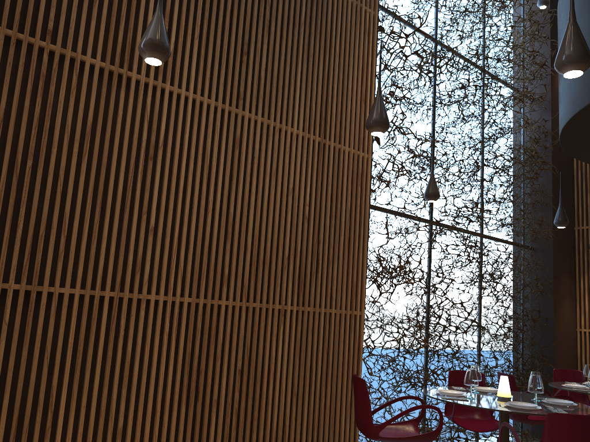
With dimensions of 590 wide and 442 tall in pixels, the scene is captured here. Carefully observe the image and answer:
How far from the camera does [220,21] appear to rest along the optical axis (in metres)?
5.10

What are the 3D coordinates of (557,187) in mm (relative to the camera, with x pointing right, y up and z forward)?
(4886, 883, 9509)

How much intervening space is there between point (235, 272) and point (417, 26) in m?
5.23

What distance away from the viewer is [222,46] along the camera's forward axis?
5.15 metres

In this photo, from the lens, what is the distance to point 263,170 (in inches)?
208

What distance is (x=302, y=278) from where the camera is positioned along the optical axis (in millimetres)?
5479

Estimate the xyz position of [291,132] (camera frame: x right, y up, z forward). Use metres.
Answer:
(-0.03, 1.12, 5.59)

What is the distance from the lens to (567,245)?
958 centimetres

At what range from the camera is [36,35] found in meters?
4.02

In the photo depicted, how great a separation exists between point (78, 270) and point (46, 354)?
0.67 m

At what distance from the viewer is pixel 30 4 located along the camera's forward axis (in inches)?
158

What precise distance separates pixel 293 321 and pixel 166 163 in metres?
2.07

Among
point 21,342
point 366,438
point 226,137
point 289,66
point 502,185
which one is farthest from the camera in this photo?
point 502,185

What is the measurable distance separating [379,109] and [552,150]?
6551 millimetres

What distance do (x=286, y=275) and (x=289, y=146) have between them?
4.59 feet

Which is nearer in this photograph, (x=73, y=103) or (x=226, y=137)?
(x=73, y=103)

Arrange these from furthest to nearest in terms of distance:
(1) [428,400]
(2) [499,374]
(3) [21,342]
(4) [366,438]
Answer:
(1) [428,400], (2) [499,374], (4) [366,438], (3) [21,342]

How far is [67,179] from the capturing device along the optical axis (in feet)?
13.5

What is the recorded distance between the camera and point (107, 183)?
432cm

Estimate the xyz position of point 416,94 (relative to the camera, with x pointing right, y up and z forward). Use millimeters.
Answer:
(1840, 2127, 7748)

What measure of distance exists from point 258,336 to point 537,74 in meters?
7.46

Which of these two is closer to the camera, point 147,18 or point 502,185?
point 147,18

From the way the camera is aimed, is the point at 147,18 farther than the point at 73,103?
Yes
